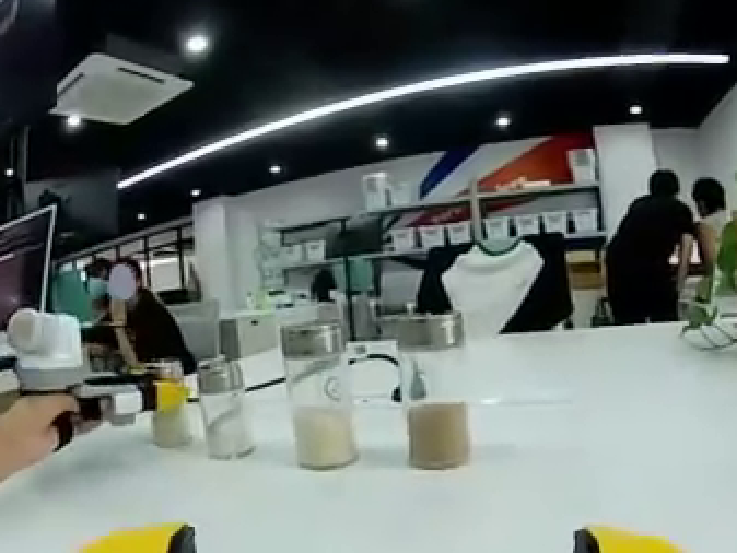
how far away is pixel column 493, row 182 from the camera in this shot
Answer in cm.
~519.1 centimeters

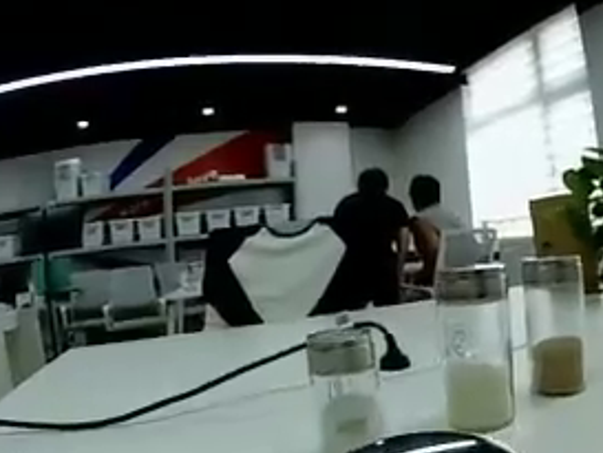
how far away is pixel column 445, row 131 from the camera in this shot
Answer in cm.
~468.8 centimeters

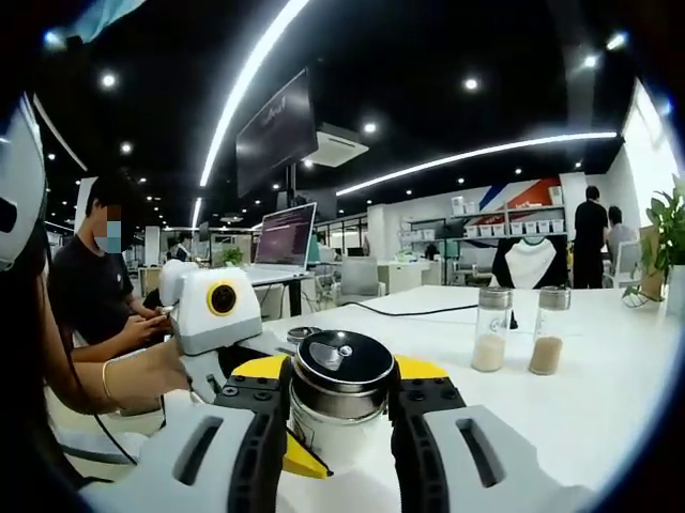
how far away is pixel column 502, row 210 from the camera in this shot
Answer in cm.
~389.9 centimeters

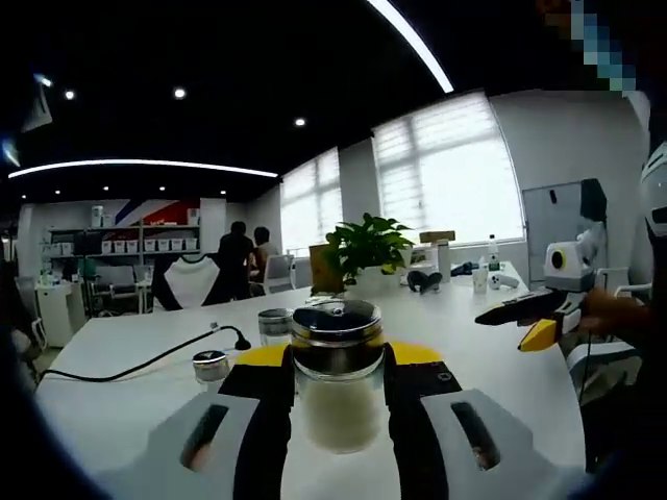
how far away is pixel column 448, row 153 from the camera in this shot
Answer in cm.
~211.0 centimeters

